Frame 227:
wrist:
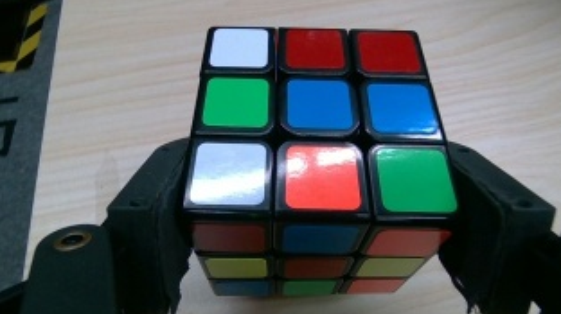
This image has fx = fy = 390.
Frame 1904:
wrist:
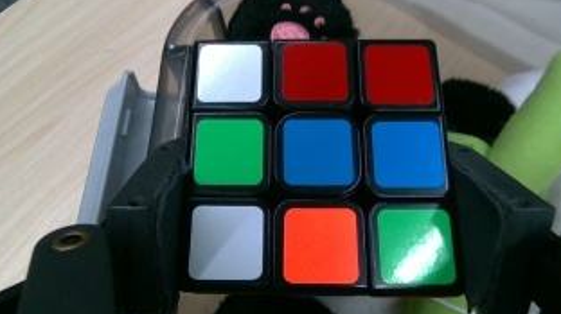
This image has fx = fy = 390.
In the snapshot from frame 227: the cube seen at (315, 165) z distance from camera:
7.7 cm
